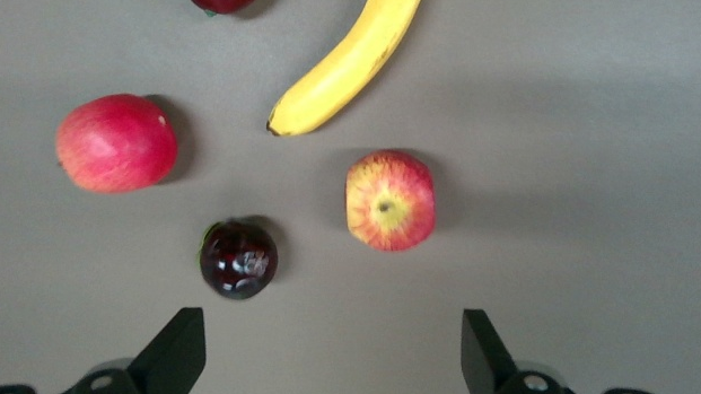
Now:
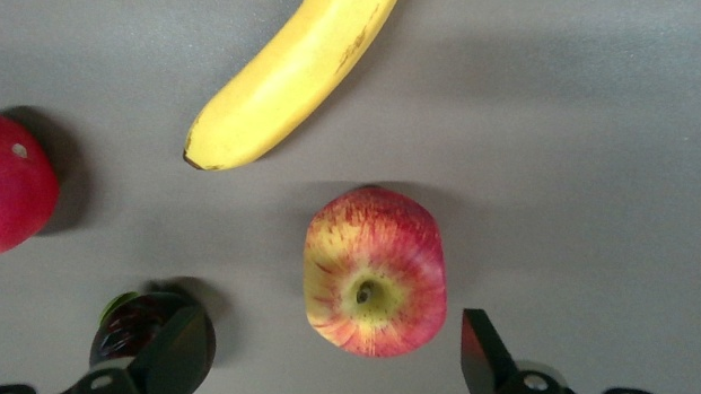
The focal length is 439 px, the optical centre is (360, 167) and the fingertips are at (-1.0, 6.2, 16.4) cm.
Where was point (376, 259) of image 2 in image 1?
[392, 184]
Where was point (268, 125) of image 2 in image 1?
[325, 106]
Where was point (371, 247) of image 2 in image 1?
[390, 177]
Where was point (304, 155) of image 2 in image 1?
[343, 129]
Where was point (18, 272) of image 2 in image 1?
[139, 210]
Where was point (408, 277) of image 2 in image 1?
[411, 195]
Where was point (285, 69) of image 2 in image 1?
[338, 71]
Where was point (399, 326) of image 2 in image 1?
[405, 228]
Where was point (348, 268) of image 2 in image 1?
[375, 189]
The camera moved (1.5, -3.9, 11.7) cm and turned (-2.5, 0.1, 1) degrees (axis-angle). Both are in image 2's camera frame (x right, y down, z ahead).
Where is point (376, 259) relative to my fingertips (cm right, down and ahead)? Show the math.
In image 1: (392, 184)
Lens distortion: small
Without the rotation = (392, 184) rotated by (2.5, -0.1, -1) degrees = (391, 164)
Shift in y = 164 - 259 = -95 px
Pixels from centre = 164 - 167 = -3 px
Depth = (focal length * move down - pixels from centre * move ahead) / shift = (439 * (-3.9) - (-3) * 11.7) / (-95) = (-1712.1 - (-35.1)) / (-95) = -1677 / (-95) = 17.7 cm
Right of the camera = (x - centre x) * depth / focal length = (376 - 360) * 17.7 / 439 = 0.6 cm
Down from the camera = (y - centre y) * depth / focal length = (259 - 167) * 17.7 / 439 = 3.7 cm
From the fingertips = (right, down, depth) - fingertips = (0.6, 3.7, 17.7) - (-1.0, 6.2, 16.4) = (1.6, -2.5, 1.3) cm
Between the fingers? no
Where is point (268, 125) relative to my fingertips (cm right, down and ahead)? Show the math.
In image 1: (325, 106)
Lens distortion: small
Without the rotation = (325, 106) rotated by (2.5, -0.1, -1) degrees = (323, 87)
Shift in x = 323 - 268 = 55 px
Pixels from centre = 323 - 360 = -37 px
Depth = (focal length * move right - pixels from centre * move ahead) / shift = (439 * 1.5 - (-37) * 11.7) / 55 = (658.5 - (-432.9)) / 55 = 1091.4 / 55 = 19.8 cm
Right of the camera = (x - centre x) * depth / focal length = (268 - 360) * 19.8 / 439 = -4.1 cm
Down from the camera = (y - centre y) * depth / focal length = (125 - 167) * 19.8 / 439 = -1.9 cm
From the fingertips = (right, down, depth) - fingertips = (-4.1, -1.9, 19.8) - (-1.0, 6.2, 16.4) = (-3.1, -8.1, 3.4) cm
Between the fingers? no
